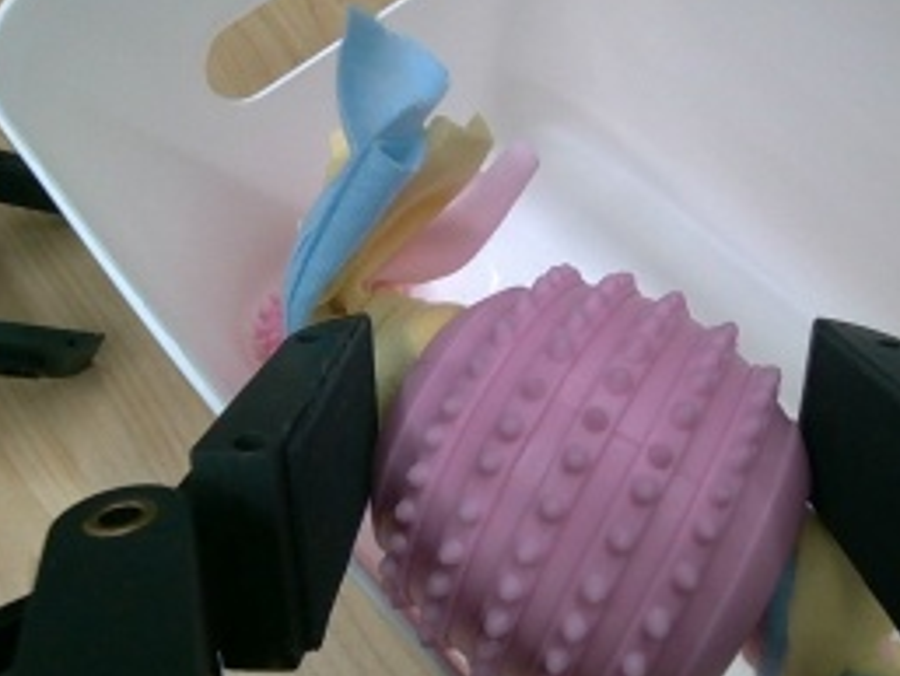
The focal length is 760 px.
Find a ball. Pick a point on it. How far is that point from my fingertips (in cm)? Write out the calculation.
Where the fingertips would meet: at (587, 390), depth ≈ 11.2 cm
Ball: at (593, 495), depth ≈ 8.4 cm
Ahead = object depth - fingertip depth = 8.4 - 11.2 = -2.8 cm
Right of the fingertips ≈ -0.2 cm
Down from the fingertips ≈ 1.0 cm
Straight-line distance = √(ahead² + right² + down²) = √((-2.8)² + (-0.2)² + 1.0²) = 3.0 cm
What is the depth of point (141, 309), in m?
0.124
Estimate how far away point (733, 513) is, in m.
0.084
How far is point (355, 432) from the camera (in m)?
0.088
